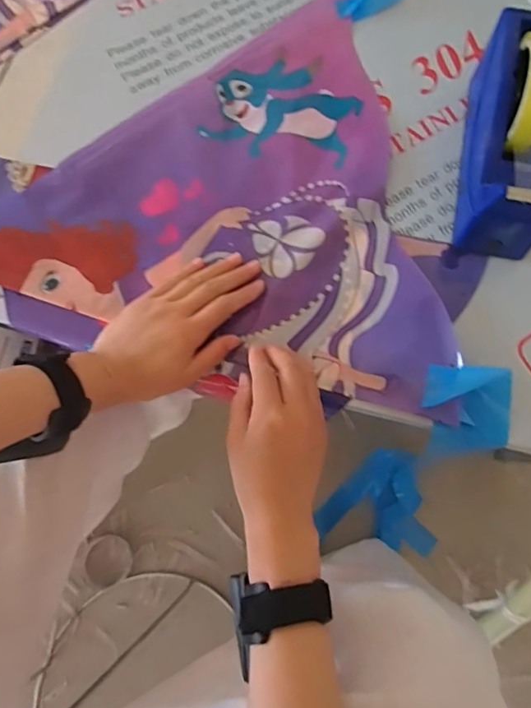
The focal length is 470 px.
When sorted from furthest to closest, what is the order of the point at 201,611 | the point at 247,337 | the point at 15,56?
the point at 201,611 → the point at 15,56 → the point at 247,337

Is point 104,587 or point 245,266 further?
point 104,587

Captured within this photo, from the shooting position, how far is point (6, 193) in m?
0.49

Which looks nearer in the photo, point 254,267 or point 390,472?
point 254,267

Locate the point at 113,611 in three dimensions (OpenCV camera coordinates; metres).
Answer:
(-0.242, 0.418, 0.847)

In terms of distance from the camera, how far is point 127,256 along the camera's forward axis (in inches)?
18.49

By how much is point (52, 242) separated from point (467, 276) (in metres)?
0.40

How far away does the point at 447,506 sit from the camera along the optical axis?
862 mm

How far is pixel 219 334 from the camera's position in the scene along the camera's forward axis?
0.43 m

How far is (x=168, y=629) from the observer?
2.605 ft

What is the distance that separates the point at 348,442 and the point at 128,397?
53.0 centimetres

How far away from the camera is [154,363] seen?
1.357ft

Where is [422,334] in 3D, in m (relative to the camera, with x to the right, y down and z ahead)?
(0.145, -0.019, 0.418)

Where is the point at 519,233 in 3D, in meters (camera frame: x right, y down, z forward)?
(0.222, -0.105, 0.381)

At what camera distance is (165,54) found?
52.4cm

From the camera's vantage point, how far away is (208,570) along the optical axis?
844 millimetres

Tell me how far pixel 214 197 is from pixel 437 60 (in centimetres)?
29.6

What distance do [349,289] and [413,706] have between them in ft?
1.04

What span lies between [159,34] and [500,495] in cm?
85.6

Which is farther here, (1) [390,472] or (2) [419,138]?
(1) [390,472]

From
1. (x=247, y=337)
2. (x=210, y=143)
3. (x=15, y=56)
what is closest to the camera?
(x=247, y=337)

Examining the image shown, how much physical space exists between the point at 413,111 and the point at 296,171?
15.0cm

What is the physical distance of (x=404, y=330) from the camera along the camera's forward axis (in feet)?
1.39
